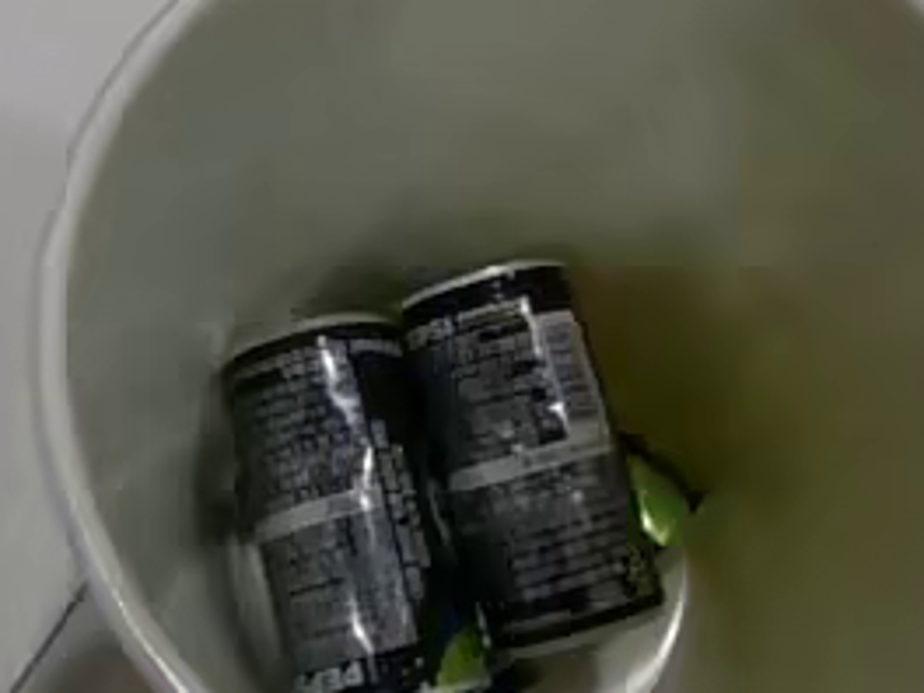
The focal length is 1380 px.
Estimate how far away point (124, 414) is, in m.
0.281
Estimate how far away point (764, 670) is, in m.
0.388
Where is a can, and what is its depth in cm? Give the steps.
Position in the image: (544, 512)
Edges: (473, 275), (583, 641)
Span in the image = sqrt((583 - 473)^2 + (641 - 275)^2) = 382 px
Physical span ≈ 9.5 cm
Depth = focal length * physical span / span in the image = 1380 * 9.5 / 382 = 34.3 cm
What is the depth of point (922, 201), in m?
0.311
